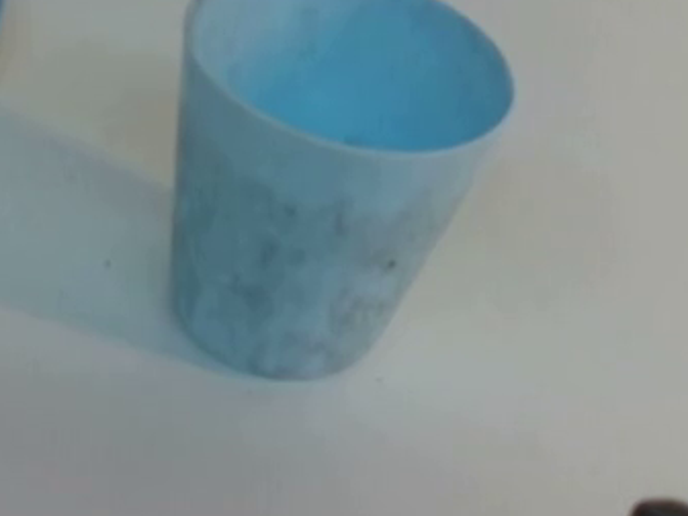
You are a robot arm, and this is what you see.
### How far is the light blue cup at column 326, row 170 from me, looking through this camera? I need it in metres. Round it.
About 0.27 meters.

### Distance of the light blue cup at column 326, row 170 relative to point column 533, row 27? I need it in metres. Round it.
Estimated: 0.26 meters.

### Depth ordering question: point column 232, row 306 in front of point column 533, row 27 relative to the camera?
Yep.

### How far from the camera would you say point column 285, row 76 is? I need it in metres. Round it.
Roughly 0.33 meters.

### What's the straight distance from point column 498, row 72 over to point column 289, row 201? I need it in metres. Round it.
About 0.06 meters, straight-line.

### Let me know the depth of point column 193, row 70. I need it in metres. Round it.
Close to 0.28 meters.

